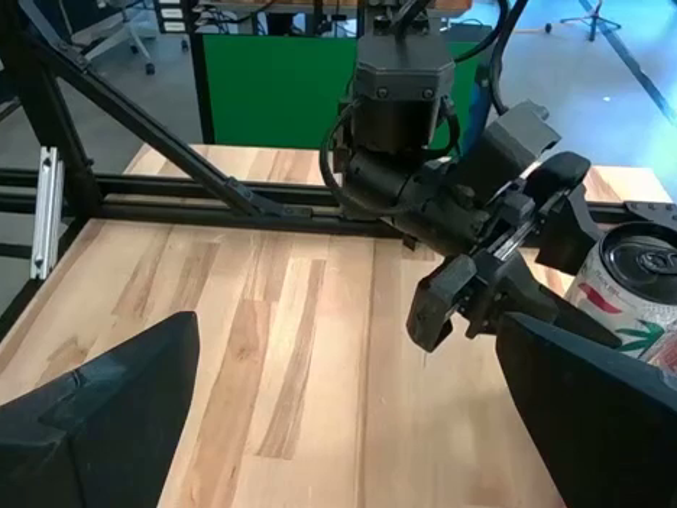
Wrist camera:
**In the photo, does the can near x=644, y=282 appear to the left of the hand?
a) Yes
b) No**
b

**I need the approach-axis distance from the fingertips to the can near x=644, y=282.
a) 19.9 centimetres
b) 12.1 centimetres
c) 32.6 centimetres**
b

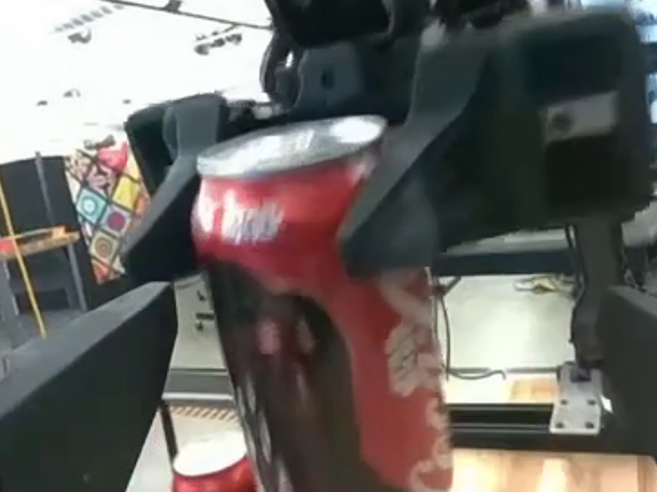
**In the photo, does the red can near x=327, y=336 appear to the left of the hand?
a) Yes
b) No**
a

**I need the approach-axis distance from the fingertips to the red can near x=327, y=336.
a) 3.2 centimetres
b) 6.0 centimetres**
a

